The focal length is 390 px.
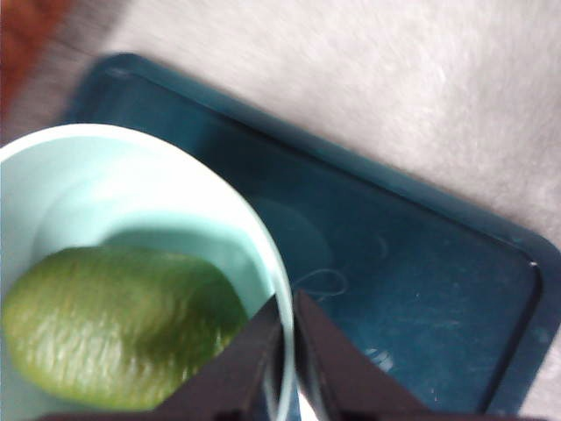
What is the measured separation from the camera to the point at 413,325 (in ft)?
0.619

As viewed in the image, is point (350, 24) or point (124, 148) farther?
point (350, 24)

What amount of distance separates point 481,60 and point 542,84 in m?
0.031

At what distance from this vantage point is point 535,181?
188 mm

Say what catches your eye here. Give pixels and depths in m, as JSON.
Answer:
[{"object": "avocado", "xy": [114, 324], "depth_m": 0.114}]

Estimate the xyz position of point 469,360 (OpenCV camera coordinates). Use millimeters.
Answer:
(84, 70, 183)

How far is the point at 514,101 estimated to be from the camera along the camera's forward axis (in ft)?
0.634

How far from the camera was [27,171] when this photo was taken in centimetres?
12.5

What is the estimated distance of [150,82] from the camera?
21.9 cm

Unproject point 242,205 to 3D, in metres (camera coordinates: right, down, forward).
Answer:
(-0.012, -0.001, 0.103)

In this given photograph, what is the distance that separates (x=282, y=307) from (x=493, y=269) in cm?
12.8

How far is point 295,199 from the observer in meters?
0.203

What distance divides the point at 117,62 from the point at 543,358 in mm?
260

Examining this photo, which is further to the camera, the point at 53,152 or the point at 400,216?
the point at 400,216

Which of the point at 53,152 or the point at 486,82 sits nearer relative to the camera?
the point at 53,152

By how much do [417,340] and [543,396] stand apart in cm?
6.1

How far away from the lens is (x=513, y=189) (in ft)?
0.621

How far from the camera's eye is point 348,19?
0.210 m
